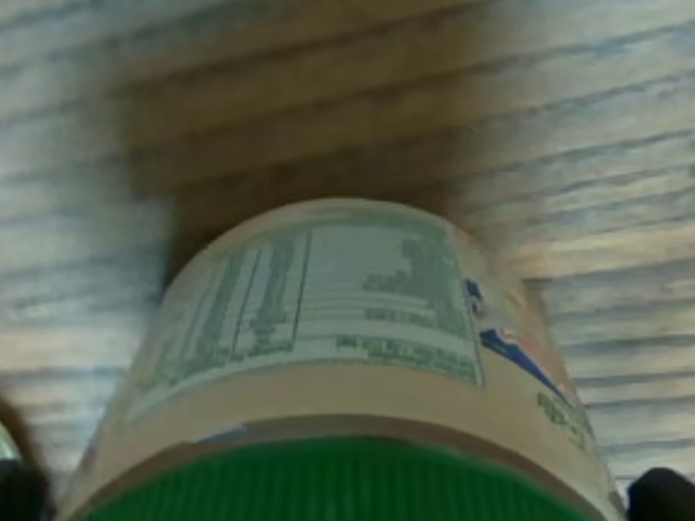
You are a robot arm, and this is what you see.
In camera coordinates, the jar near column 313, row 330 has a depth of 8 cm.
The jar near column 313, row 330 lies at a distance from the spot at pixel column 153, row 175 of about 5 cm.
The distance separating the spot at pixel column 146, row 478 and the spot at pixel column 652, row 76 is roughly 9 cm.
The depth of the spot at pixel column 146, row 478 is 7 cm.
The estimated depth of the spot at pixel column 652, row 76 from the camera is 12 cm.
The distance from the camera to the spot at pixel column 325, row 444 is 7 cm.
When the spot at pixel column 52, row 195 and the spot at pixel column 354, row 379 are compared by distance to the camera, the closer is the spot at pixel column 354, row 379.
